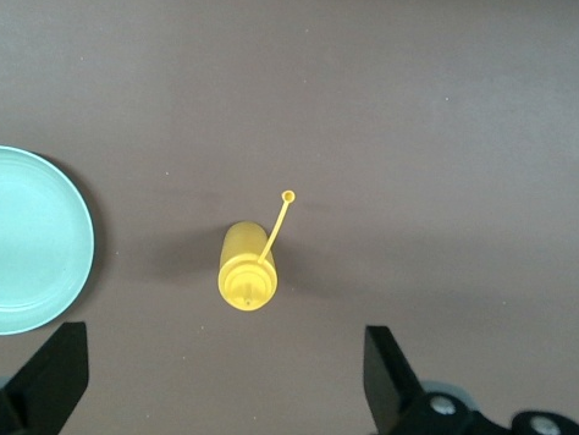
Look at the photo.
Could you tell me how far to the left or right the bottle seen at (247, 279) is from the fingers? (in mm) No need to be exact. Tell me briefly. 2 millimeters to the right, more or less.
Would moving the gripper 100 millimeters in its pointing direction leave it still before the bottle seen at (247, 279)? Answer yes or no. Yes.
